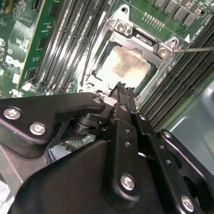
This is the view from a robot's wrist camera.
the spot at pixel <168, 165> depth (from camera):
8.1 cm.
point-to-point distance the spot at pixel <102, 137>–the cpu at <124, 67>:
9.6 cm.
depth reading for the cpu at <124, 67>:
17.7 cm.
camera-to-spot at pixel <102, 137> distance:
10.2 cm.
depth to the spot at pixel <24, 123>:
6.8 cm.
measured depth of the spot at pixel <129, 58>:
17.2 cm.
